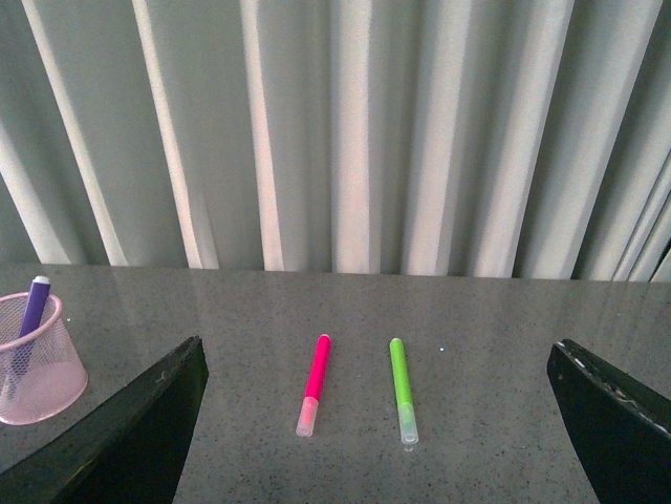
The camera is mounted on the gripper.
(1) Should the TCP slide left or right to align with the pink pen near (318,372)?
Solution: left
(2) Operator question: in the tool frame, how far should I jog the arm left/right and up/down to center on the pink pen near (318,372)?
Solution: 2.8 centimeters to the left, 26.3 centimeters down
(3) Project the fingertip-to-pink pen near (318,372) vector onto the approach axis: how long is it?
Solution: 25.2 centimeters
